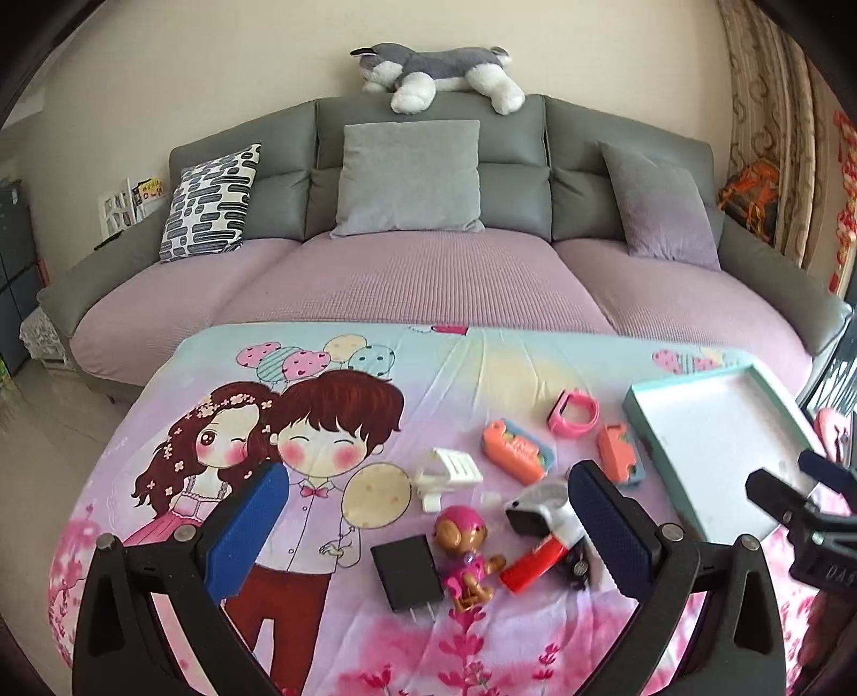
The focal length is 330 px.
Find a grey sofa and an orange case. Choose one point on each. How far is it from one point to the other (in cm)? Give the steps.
Grey sofa: pixel (509, 201), depth ~ 86.4 cm
Orange case: pixel (511, 447), depth ~ 28.4 cm
Gap across the image ~ 59.3 cm
Depth gap = 86.4 - 28.4 = 58.0 cm
Straight-line distance = sqrt(gap across the image**2 + depth gap**2) = sqrt(59.3**2 + 58.0**2) = 82.9 cm
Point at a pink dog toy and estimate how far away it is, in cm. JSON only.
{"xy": [466, 557], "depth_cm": 19.3}
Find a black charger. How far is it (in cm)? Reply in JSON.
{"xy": [406, 573], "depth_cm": 19.3}
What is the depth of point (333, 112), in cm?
84.2
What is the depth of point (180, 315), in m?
0.585
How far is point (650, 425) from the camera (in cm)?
27.5
